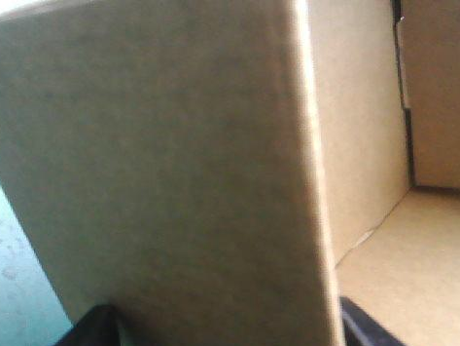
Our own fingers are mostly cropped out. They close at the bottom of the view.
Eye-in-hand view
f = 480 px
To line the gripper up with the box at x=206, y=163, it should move 0.1 inches left and 2.1 inches up.
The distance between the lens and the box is 2.9 inches.
